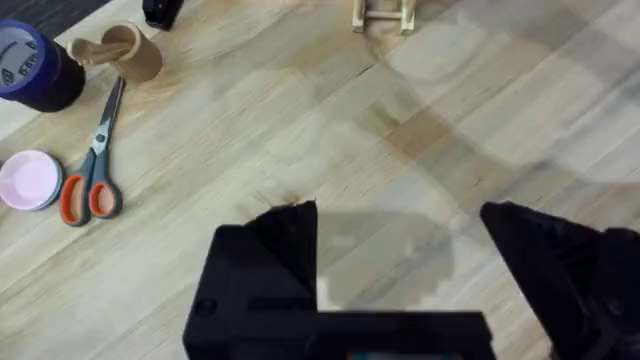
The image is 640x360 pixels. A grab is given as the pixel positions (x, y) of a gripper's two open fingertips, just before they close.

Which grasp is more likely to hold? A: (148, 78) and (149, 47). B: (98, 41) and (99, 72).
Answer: B

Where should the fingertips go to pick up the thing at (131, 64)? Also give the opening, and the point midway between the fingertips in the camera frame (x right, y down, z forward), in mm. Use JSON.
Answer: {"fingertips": [[94, 74], [99, 9]], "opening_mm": 85, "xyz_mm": [-265, -172, 439]}

